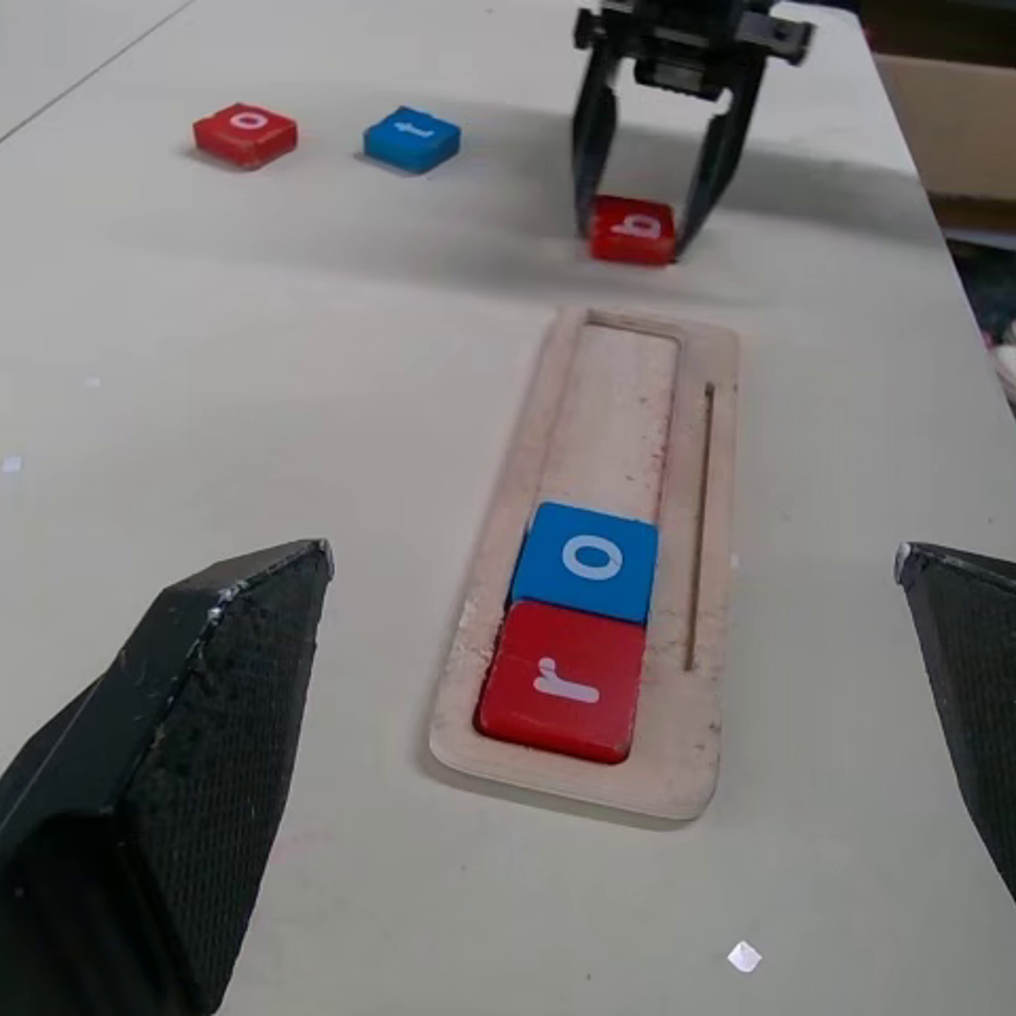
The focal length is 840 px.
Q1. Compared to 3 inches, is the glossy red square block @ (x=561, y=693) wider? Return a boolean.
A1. False

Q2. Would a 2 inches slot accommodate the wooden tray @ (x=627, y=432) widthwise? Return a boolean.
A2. False

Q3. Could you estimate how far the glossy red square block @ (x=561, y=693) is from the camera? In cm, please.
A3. 17.3

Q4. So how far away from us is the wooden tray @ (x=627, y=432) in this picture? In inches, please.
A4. 9.4

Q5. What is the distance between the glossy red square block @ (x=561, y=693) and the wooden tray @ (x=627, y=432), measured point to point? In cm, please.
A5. 9.2

